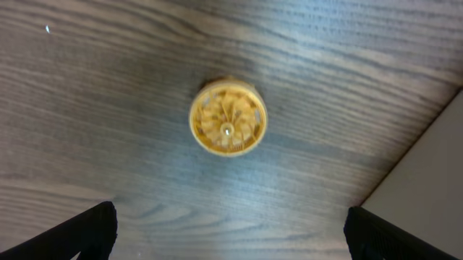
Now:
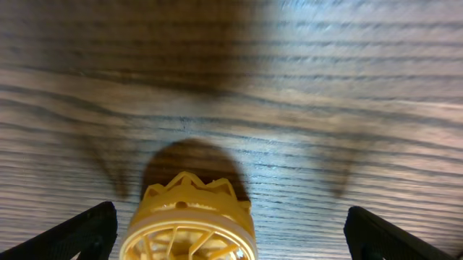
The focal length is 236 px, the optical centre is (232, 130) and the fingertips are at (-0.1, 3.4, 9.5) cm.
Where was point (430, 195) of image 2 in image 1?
[370, 115]
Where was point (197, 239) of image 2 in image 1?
[236, 101]
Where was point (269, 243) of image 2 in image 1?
[270, 141]
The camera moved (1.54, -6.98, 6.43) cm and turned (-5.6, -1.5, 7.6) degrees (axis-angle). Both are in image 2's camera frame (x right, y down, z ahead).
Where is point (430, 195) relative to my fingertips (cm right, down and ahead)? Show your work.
In image 1: (370, 115)
Lens distortion: small
Corrected for the turn = (370, 115) rotated by (5.6, 1.5, -7.6) degrees = (376, 72)
Parallax in y = 72 − 195 = -123 px
Pixels from centre = 72 − 130 = -58 px
Depth = (focal length × move down − pixels from centre × move ahead) / parallax = (236 × (-6.98) − (-58) × 6.43) / (-123) = (-1647.28 − (-372.94)) / (-123) = -1274.34 / (-123) = 10.4 cm
Right of the camera ≈ 8.9 cm
Down from the camera ≈ 2.9 cm
Offset = (right, down, depth) − fingertips = (8.9, 2.9, 10.4) − (-0.1, 3.4, 9.5) = (9.0, -0.5, 0.9) cm
Between the fingers? no
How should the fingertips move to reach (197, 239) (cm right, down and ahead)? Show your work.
In image 1: (236, 101)
Lens distortion: small
Corrected for the turn = (236, 101) rotated by (5.6, 1.5, -7.6) degrees = (237, 77)
Parallax in y = 77 − 239 = -162 px
Pixels from centre = 77 − 130 = -53 px
Depth = (focal length × move down − pixels from centre × move ahead) / parallax = (236 × (-6.98) − (-53) × 6.43) / (-162) = (-1647.28 − (-340.79)) / (-162) = -1306.49 / (-162) = 8.1 cm
Right of the camera = (x − centre x) × depth / focal length = (197 − 232) × 8.1 / 236 = -1.2 cm
Down from the camera = (y − centre y) × depth / focal length = (239 − 130) × 8.1 / 236 = 3.7 cm
Offset = (right, down, depth) − fingertips = (-1.2, 3.7, 8.1) − (-0.1, 3.4, 9.5) = (-1.1, 0.3, -1.4) cm
Between the fingers? yes
